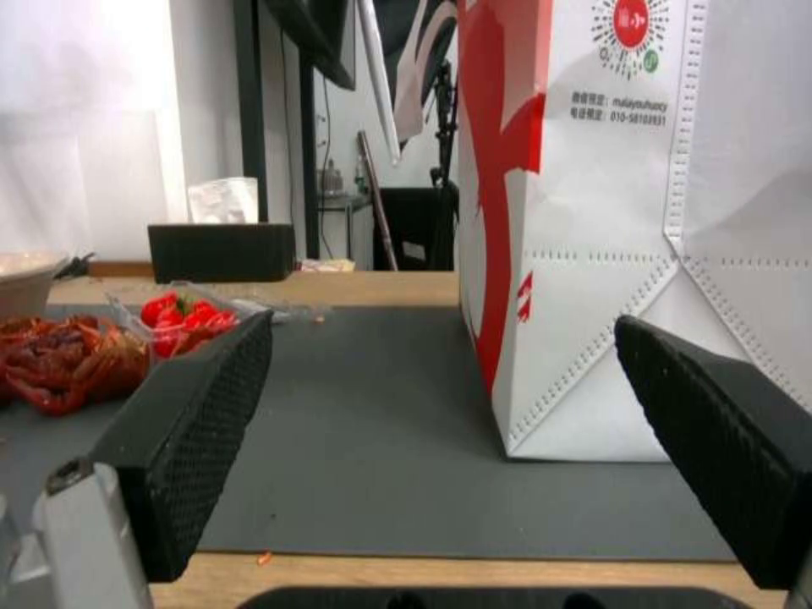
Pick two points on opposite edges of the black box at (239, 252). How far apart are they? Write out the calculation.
Real span ≈ 25.1 cm
Edges: (152, 253), (294, 252)
Span in pixels = √((294 - 152)² + (253 - 252)²) = 142 px
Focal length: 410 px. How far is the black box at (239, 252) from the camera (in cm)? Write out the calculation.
Distance = focal length × real span / span in pixels = 410 × 25.1 / 142 = 72.5 cm
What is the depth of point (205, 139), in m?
0.906
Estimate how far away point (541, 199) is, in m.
0.229
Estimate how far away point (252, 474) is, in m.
0.249
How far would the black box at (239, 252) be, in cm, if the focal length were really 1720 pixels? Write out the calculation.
Distance = focal length × real span / span in pixels = 1720 × 25.1 / 142 = 304.0 cm
